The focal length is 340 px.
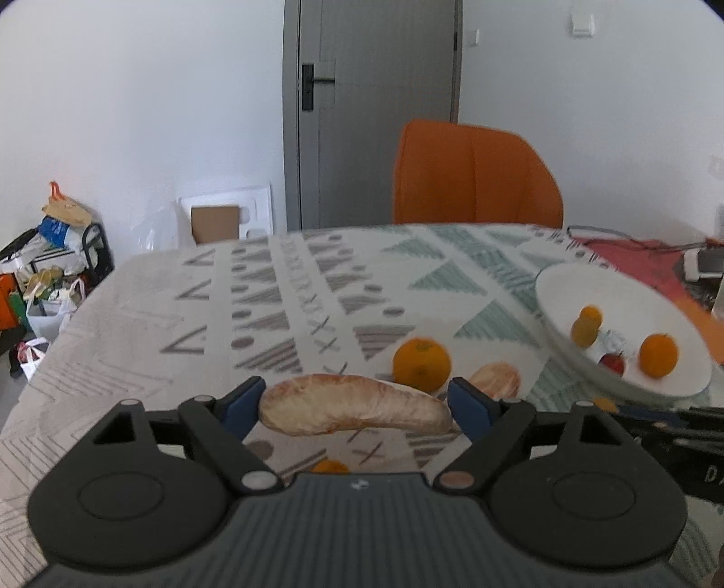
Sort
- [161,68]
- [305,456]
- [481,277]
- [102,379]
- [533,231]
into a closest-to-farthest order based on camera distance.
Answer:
[305,456], [102,379], [481,277], [533,231], [161,68]

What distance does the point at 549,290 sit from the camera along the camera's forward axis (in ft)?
0.916

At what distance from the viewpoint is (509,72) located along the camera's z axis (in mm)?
1060

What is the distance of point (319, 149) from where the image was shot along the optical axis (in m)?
1.462

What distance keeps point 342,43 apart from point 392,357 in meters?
1.559

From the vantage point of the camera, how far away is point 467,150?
0.722m

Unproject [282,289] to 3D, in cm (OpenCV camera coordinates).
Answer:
(-7.5, -1.3, 32.2)

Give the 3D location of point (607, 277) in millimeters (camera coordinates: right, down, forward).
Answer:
(278, -28, 303)

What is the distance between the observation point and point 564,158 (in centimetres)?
93.1

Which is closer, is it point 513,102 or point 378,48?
point 513,102

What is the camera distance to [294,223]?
1.620 m

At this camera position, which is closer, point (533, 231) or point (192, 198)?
point (533, 231)

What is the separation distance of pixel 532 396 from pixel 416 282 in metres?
0.166

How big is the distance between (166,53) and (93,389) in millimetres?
1590

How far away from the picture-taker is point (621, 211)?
748 mm

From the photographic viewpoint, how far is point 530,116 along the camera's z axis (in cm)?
103.2

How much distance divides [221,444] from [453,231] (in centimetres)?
45.3

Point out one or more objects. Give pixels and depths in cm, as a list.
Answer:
- long peeled fruit segment [355, 409]: 12.1 cm
- table [135, 316]: 27.8 cm
